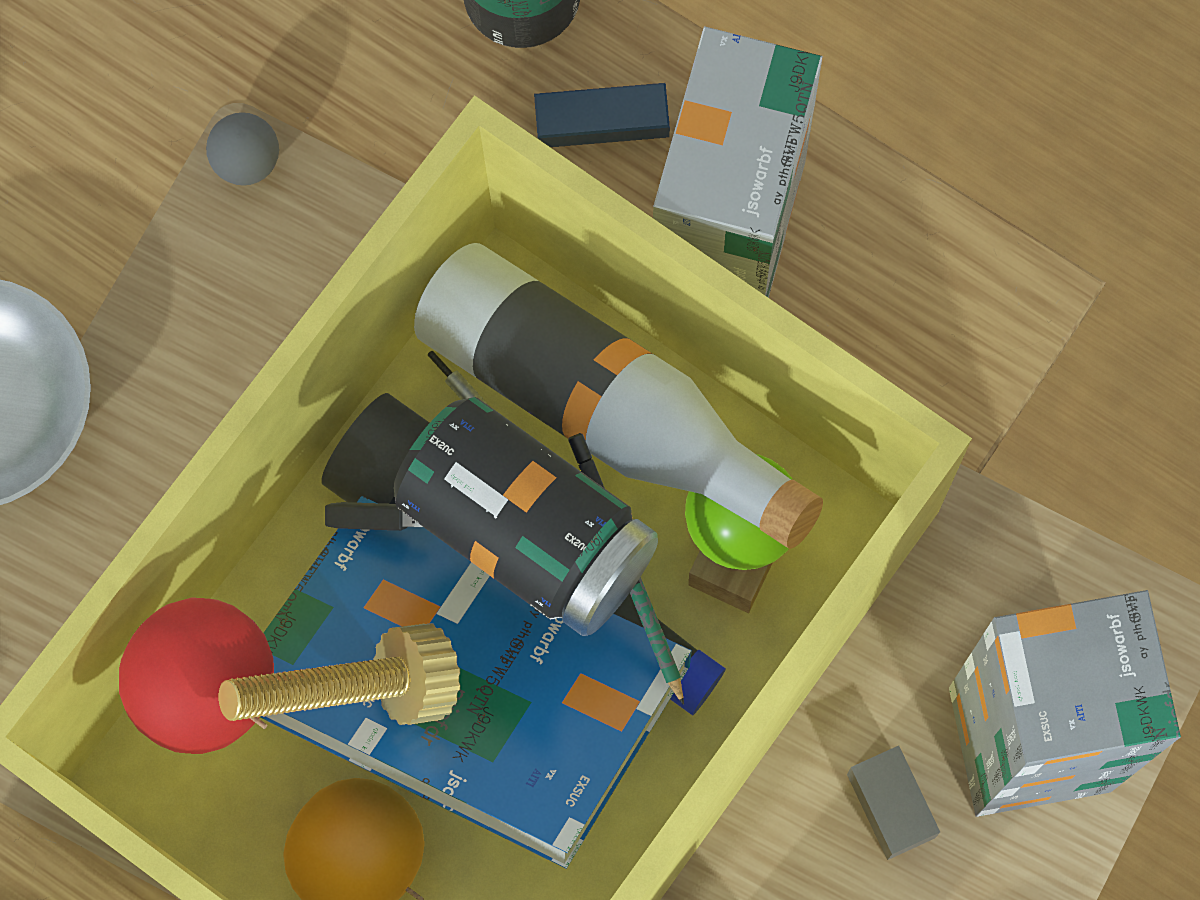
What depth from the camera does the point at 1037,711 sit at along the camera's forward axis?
137.7 cm

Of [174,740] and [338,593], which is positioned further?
[338,593]

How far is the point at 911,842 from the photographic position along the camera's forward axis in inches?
60.86

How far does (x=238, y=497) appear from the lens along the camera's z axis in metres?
1.53

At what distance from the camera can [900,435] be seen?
1485 mm

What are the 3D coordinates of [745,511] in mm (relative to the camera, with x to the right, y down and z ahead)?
(72, 31, 1492)

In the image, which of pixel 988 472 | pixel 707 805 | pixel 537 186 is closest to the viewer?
pixel 707 805

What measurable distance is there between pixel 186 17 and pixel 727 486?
17.40 inches

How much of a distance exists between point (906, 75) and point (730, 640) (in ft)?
3.77

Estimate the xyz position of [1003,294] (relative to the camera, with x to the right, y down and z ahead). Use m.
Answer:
(0.221, -0.085, 1.646)

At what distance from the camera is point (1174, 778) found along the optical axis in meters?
2.50

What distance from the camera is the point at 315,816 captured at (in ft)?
4.97

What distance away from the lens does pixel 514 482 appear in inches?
56.81

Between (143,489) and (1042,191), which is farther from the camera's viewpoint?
(1042,191)

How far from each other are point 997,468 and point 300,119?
104.2cm

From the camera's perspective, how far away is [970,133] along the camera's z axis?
8.640 feet

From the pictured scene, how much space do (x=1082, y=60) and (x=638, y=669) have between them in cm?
129.3
